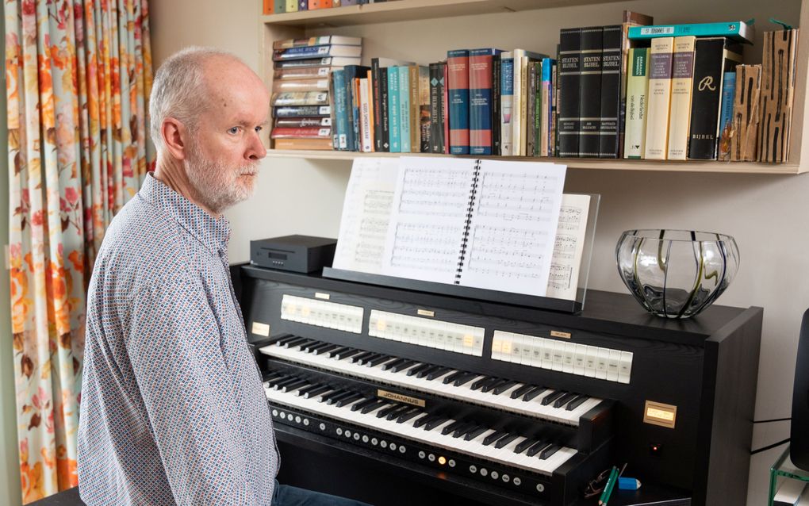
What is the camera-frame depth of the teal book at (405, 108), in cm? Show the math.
Edges: (404, 65), (405, 152)
Physical span across the view ≈ 26.0 cm
Span in pixels = √((405 − 404)² + (152 − 65)²) = 87 px
Focal length ≈ 760 px
Depth = focal length × physical span ÷ span in pixels = 760 × 26.0 ÷ 87 = 227.1 cm
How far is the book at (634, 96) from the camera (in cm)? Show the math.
Edges: (639, 47), (633, 159)
Physical span across the view ≈ 27.4 cm
Span in pixels = √((639 − 633)² + (159 − 47)²) = 112 px
Depth = focal length × physical span ÷ span in pixels = 760 × 27.4 ÷ 112 = 185.9 cm
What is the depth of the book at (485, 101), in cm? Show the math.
Edges: (483, 48), (483, 155)
Physical span across the view ≈ 29.4 cm
Span in pixels = 155 − 48 = 107 px
Depth = focal length × physical span ÷ span in pixels = 760 × 29.4 ÷ 107 = 208.8 cm
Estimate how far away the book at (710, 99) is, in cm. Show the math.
Edges: (720, 37), (710, 160)
Physical span across the view ≈ 28.6 cm
Span in pixels = √((720 − 710)² + (160 − 37)²) = 123 px
Depth = focal length × physical span ÷ span in pixels = 760 × 28.6 ÷ 123 = 176.7 cm
